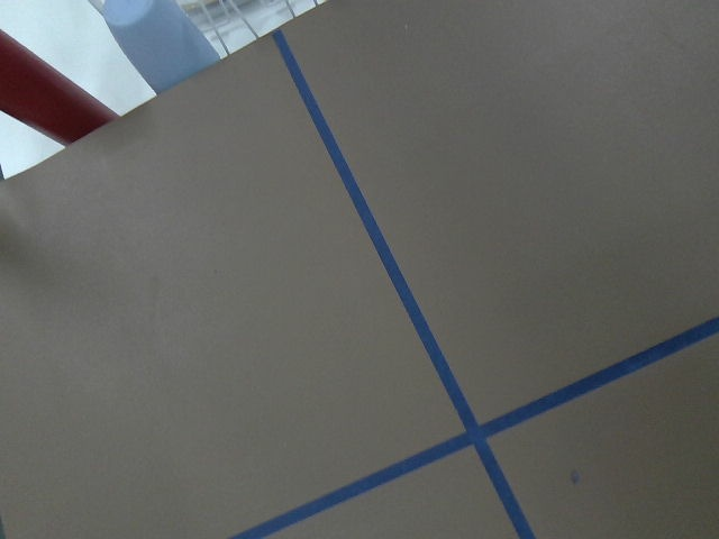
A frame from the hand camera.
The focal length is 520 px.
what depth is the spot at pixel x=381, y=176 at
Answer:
It's 0.442 meters away.
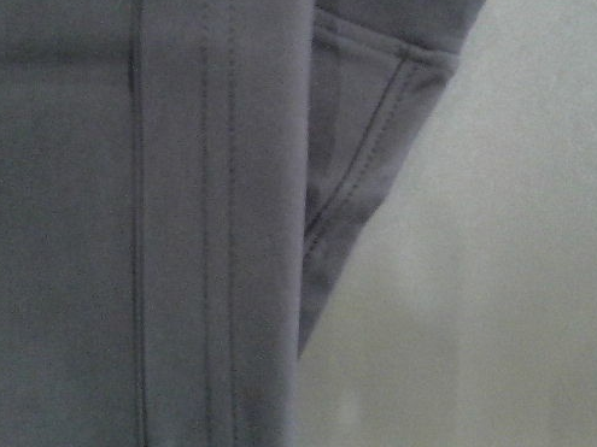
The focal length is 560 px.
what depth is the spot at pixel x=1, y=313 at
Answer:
It's 0.143 meters away.
